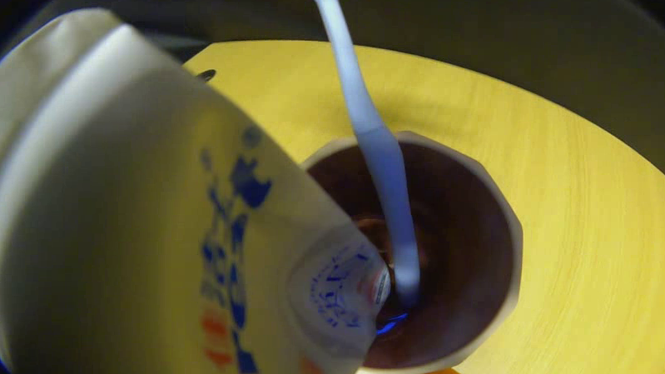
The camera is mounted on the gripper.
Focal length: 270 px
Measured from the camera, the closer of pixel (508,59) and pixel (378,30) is pixel (508,59).
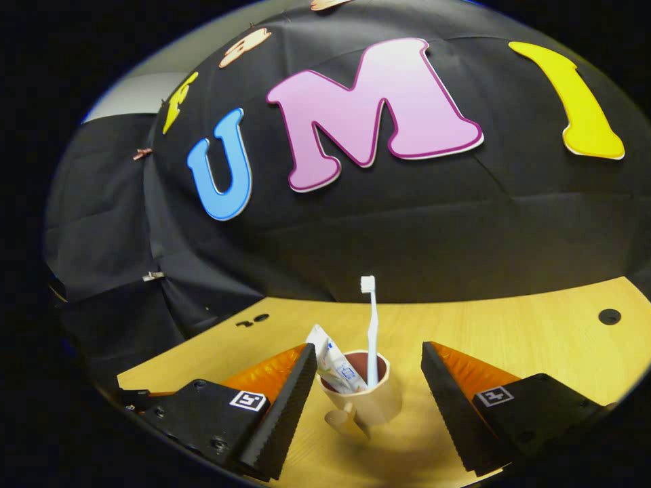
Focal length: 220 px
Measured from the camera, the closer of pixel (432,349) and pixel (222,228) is pixel (432,349).
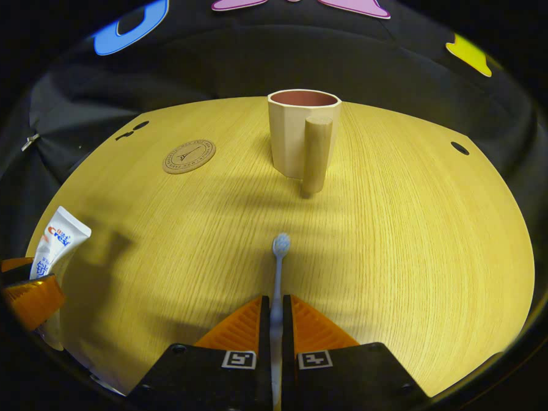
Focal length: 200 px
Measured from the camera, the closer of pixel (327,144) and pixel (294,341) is pixel (294,341).
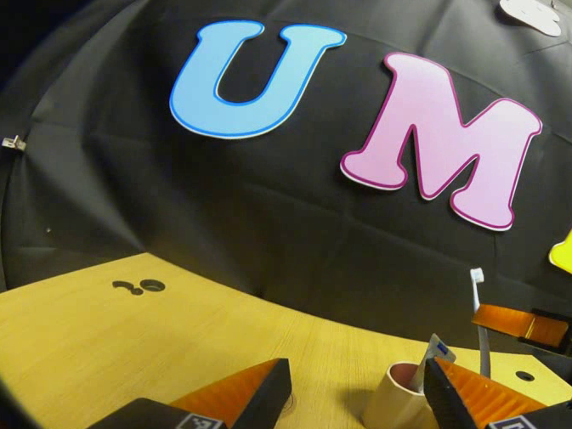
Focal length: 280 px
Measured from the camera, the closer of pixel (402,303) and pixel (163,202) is pixel (402,303).
